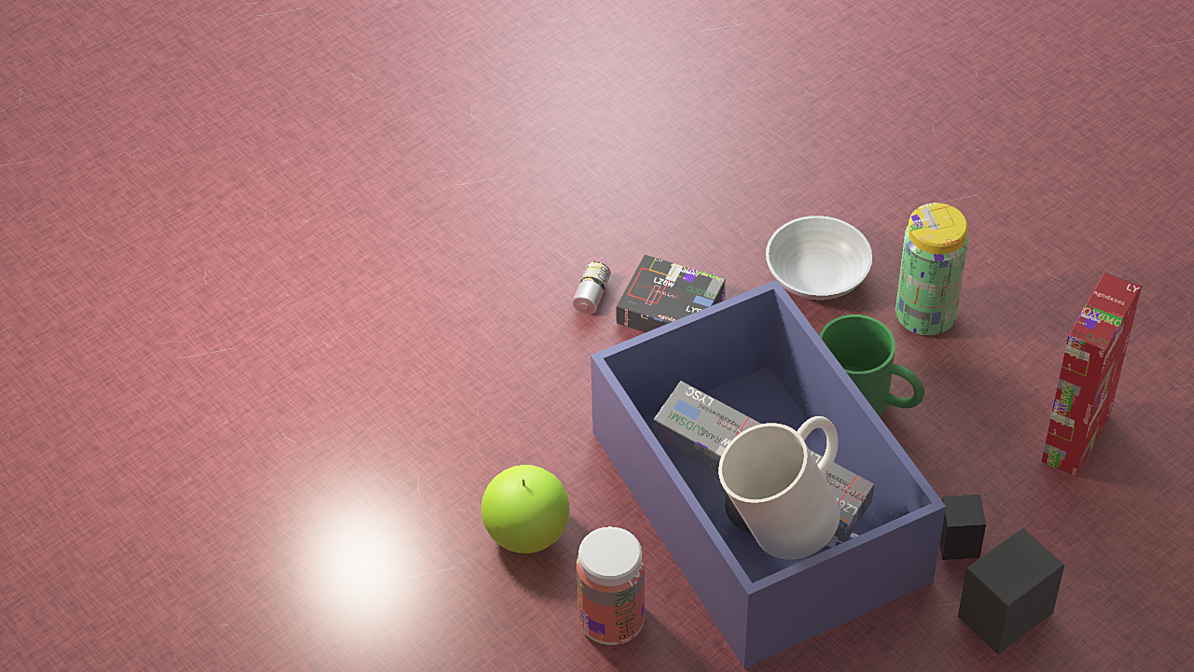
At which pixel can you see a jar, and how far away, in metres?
(932, 269), 2.295 metres

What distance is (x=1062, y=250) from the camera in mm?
2447

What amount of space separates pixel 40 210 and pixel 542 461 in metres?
0.632

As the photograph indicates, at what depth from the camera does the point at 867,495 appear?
2150mm

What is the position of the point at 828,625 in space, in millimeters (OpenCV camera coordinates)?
(210, 263, 2155)

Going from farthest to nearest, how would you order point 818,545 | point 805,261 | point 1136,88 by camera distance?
point 1136,88
point 805,261
point 818,545

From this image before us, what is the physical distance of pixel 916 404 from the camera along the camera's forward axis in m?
2.282

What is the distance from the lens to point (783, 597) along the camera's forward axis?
2076mm

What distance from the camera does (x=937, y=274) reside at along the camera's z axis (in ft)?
7.547

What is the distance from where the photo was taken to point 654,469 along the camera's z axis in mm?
2162

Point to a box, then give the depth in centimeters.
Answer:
(1090,372), 214.9 centimeters

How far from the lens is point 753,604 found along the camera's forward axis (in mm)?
2059

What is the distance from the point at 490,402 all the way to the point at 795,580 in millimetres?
414

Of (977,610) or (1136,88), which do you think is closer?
(977,610)

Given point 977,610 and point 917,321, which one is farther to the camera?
point 917,321

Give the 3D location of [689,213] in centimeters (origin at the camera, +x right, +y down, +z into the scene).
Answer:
(9.7, -12.9, 249.0)

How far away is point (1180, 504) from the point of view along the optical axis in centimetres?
224.2

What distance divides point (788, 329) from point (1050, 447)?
272 mm

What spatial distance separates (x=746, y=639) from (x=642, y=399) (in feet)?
0.970
